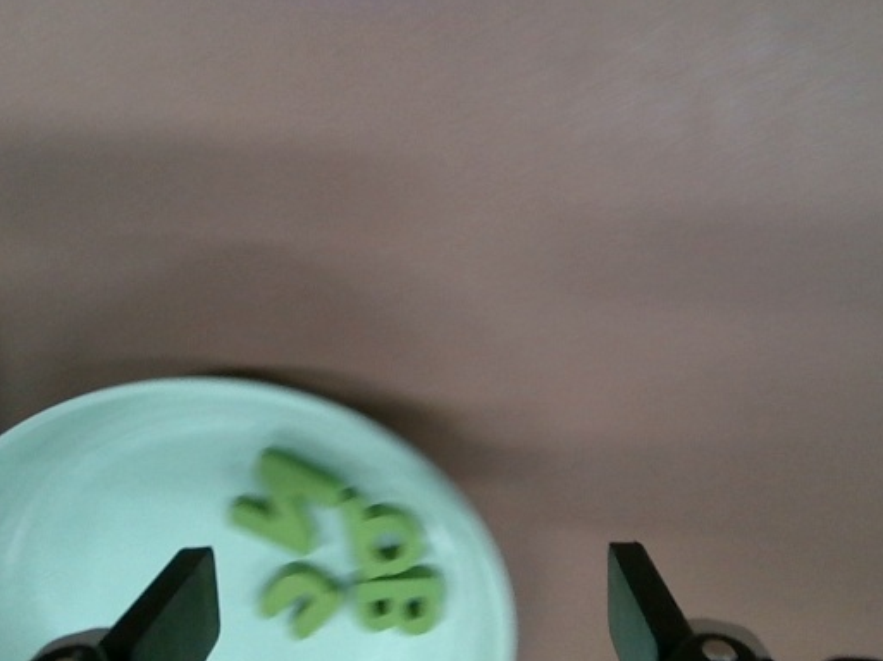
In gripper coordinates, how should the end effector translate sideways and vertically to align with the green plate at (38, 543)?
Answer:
To line the gripper up with the green plate at (38, 543) in its own frame, it should move 13.2 centimetres to the left and 2.6 centimetres down.
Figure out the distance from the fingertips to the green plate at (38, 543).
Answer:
Measured from the fingertips, the green plate is 14.7 centimetres away.
